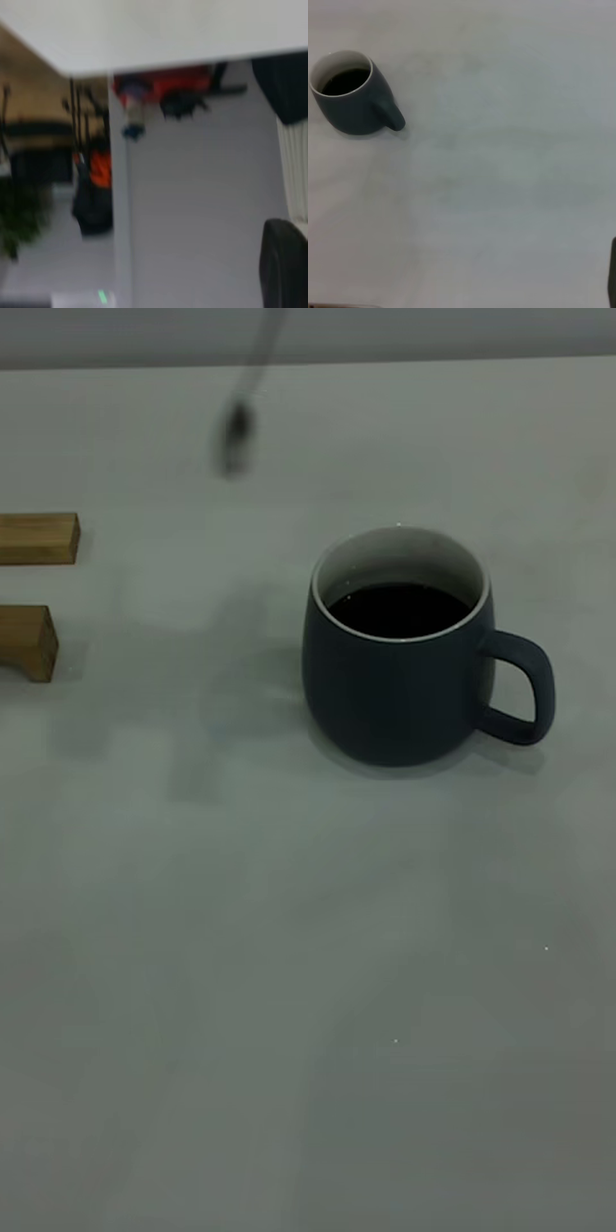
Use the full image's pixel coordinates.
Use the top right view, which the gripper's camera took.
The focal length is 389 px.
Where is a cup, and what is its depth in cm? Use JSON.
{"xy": [351, 96], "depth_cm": 48.7}
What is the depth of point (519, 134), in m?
0.56
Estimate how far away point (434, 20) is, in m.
0.67
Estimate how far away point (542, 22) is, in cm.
67.1
